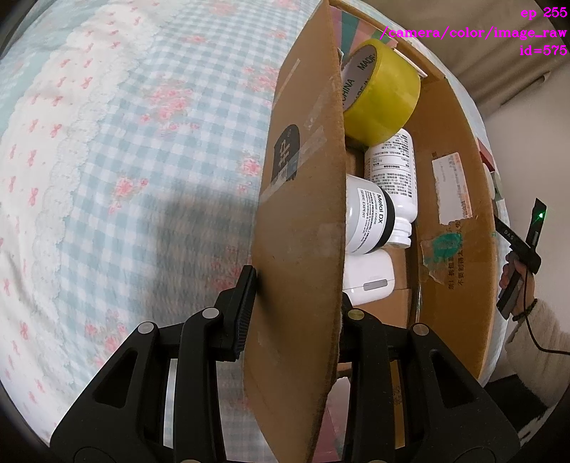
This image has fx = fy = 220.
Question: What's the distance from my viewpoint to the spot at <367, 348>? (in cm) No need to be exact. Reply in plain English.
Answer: Estimated at 6 cm.

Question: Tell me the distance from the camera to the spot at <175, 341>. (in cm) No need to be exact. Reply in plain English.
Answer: About 7 cm.

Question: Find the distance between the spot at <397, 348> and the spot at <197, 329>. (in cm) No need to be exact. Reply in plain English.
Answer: I'd say 8 cm.

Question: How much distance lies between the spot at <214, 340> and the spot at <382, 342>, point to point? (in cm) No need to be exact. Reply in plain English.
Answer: That's roughly 6 cm.

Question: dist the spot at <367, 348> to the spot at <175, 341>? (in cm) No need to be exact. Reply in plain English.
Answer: Somewhere around 7 cm.

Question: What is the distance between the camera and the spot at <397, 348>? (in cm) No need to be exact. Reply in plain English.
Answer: The spot at <397, 348> sits about 7 cm away.

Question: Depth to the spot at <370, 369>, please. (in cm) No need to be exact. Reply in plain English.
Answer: About 5 cm from the camera.

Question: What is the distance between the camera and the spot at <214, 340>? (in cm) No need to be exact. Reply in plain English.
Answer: Around 7 cm.

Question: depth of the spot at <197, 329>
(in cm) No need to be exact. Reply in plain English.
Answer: Estimated at 7 cm.

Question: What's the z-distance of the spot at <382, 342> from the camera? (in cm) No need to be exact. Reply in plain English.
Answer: 6 cm or so.

